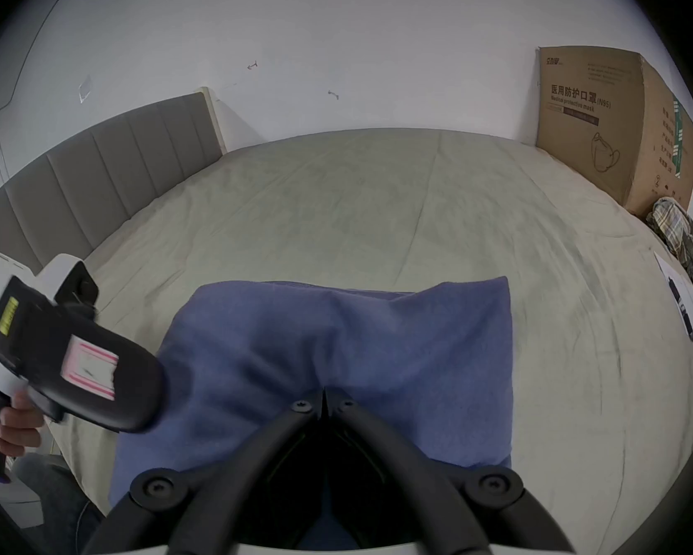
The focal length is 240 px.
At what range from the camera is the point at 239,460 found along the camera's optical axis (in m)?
0.049

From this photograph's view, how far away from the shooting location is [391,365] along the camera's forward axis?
0.401 ft

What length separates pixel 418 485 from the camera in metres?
0.042

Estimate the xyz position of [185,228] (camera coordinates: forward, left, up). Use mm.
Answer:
(335, 271, 87)

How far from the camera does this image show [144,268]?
263mm

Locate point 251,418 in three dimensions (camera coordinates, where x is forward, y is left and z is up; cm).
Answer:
(10.8, 5.1, -7.8)

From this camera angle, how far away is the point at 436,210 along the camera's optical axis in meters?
0.279

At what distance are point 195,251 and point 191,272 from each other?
1.92 inches

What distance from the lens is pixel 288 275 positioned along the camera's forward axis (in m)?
0.213

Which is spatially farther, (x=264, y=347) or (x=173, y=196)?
(x=173, y=196)

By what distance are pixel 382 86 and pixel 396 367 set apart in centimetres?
106.2

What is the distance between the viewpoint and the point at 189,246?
284mm

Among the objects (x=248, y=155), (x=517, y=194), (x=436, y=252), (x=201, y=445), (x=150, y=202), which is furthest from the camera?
(x=248, y=155)

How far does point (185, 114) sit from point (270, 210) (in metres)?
0.887

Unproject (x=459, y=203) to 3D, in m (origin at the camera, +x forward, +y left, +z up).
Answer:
(0.293, -0.156, 0.102)

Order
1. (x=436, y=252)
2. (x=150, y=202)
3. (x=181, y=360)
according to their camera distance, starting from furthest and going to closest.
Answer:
(x=150, y=202) > (x=436, y=252) > (x=181, y=360)

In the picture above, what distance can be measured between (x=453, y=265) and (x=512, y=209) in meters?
0.181

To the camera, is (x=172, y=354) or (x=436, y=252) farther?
(x=436, y=252)

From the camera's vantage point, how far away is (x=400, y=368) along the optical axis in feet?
0.398

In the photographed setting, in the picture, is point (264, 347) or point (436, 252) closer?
point (264, 347)

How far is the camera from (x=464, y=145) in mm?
573

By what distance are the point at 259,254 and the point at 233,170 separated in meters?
0.503
